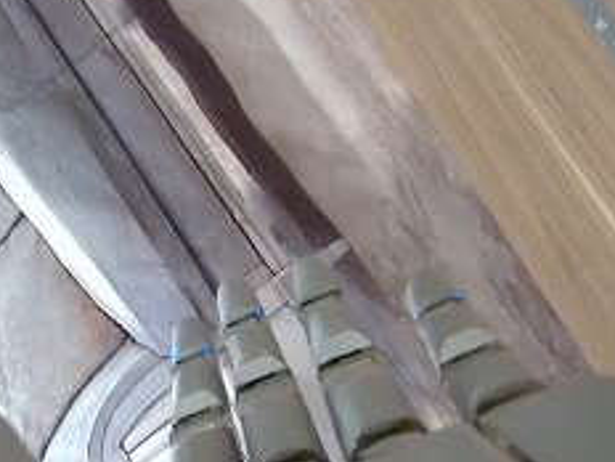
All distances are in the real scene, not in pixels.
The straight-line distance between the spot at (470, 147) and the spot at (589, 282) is 5.4 in.
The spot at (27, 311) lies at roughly 22.1 in from the camera.
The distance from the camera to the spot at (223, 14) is 24.2 in.
